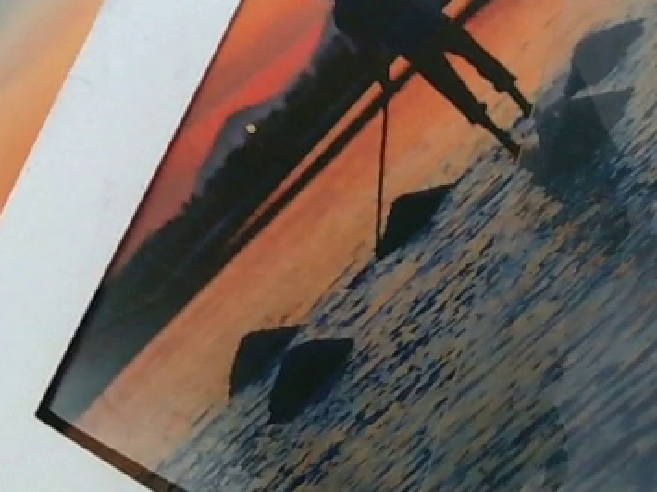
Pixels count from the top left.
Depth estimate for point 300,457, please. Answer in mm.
Somewhere near 131 millimeters.

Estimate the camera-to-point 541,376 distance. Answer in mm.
About 128 millimeters.

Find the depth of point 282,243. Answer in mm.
Estimated at 134 millimeters.

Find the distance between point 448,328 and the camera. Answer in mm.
That's 130 millimeters.

